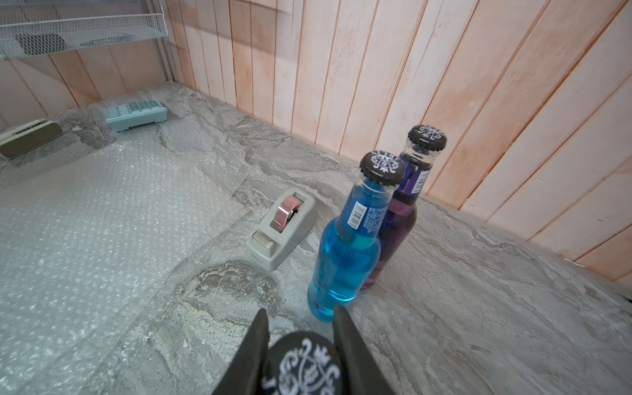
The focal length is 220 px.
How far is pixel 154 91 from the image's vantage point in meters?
0.680

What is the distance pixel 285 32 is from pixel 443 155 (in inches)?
15.56

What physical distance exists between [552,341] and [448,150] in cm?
28.2

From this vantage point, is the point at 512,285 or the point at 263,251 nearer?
the point at 263,251

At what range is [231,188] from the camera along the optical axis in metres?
0.419

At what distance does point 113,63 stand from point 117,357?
70.5 centimetres

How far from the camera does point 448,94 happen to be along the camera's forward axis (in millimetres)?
364

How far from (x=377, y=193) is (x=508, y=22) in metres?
0.339

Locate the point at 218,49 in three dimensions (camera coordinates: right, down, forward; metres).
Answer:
(-0.228, -0.362, 0.593)

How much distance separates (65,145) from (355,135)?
0.623 meters

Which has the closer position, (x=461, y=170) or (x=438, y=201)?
(x=461, y=170)

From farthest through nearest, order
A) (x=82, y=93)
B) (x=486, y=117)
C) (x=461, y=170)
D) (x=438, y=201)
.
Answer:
(x=82, y=93) → (x=438, y=201) → (x=461, y=170) → (x=486, y=117)

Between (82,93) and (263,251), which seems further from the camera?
(82,93)

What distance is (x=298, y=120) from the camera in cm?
55.9

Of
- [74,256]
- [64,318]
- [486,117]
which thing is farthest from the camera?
[486,117]

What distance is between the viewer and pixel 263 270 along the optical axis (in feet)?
1.028

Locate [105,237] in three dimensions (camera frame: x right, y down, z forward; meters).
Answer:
(-0.295, 0.060, 0.330)

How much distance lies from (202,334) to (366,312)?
0.200 meters

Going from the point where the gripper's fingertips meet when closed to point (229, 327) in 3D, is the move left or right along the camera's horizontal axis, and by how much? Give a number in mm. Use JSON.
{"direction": "left", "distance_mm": 88}

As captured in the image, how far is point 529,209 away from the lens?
1.216 ft

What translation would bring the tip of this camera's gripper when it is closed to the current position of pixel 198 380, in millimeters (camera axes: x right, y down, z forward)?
(-108, 127, 131)

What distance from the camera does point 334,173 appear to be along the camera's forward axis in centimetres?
47.0

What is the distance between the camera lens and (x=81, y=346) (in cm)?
23.8

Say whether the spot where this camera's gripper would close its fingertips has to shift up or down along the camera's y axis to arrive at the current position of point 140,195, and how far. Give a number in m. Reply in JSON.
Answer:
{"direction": "up", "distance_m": 0.049}

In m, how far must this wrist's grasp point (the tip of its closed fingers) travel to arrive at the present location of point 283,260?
0.232

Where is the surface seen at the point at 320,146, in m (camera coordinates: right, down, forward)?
(0.041, -0.111, 0.542)

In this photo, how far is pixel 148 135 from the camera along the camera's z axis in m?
0.518
